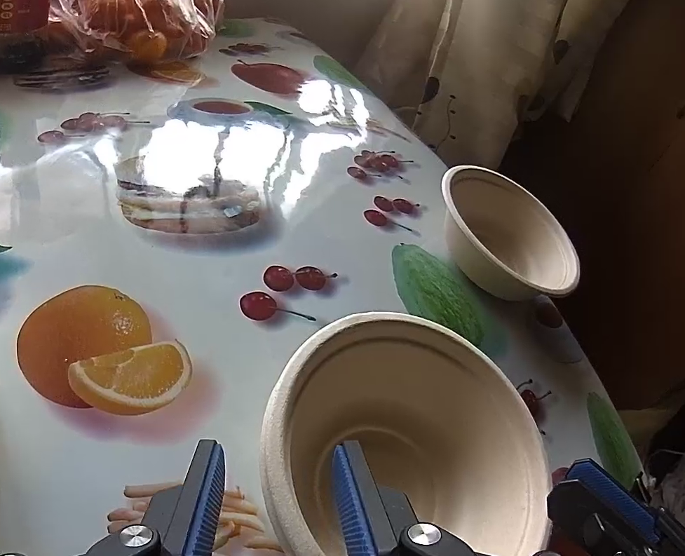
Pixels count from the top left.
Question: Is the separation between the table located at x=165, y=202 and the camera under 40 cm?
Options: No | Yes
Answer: Yes

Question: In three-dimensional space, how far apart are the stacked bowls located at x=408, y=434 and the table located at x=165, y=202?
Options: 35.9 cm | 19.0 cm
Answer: 19.0 cm

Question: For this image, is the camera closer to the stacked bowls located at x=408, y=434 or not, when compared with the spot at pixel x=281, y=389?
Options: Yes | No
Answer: No

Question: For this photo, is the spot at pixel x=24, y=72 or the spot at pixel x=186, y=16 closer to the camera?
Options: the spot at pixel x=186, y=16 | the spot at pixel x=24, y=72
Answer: the spot at pixel x=24, y=72

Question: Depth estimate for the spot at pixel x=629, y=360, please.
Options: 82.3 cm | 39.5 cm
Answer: 82.3 cm

